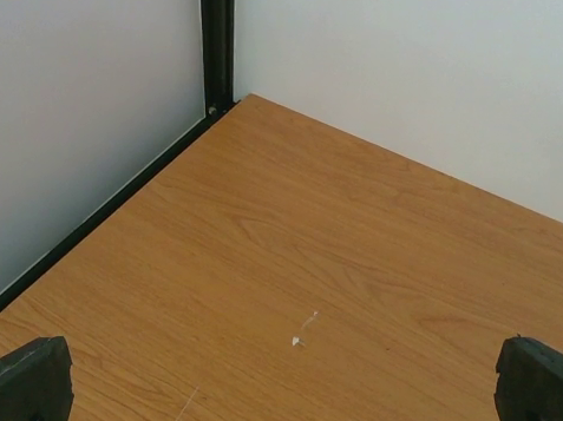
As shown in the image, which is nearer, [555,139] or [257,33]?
[555,139]

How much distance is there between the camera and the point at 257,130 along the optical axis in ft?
1.89

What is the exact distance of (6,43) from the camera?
1.157 feet

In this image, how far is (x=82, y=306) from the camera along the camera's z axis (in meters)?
0.39

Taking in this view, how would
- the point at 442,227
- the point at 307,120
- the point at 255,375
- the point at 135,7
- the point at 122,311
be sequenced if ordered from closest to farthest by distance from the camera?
the point at 255,375 → the point at 122,311 → the point at 135,7 → the point at 442,227 → the point at 307,120

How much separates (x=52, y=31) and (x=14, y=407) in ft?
1.28

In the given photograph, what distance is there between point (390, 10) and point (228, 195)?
0.26m

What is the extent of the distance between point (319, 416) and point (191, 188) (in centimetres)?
26.4

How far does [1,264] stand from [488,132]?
1.686 feet

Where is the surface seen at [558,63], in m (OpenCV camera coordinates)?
(0.257, -0.137, 0.421)

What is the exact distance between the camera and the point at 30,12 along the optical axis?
360 mm

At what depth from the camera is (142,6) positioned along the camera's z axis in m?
0.46

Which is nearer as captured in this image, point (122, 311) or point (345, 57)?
point (122, 311)

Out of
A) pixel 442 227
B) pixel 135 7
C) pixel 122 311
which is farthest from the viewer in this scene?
pixel 442 227

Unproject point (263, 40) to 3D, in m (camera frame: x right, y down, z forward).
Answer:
(-0.022, -0.210, 0.565)

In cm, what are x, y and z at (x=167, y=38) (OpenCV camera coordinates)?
(-12.9, -19.5, 51.7)

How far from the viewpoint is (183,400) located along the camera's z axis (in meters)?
0.35

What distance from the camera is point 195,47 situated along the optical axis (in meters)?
0.57

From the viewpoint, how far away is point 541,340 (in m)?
0.41

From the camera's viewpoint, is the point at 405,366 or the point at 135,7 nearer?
the point at 405,366

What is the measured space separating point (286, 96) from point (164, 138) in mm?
167

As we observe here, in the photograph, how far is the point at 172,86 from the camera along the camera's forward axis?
22.21 inches

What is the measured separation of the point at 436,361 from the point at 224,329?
0.593 ft
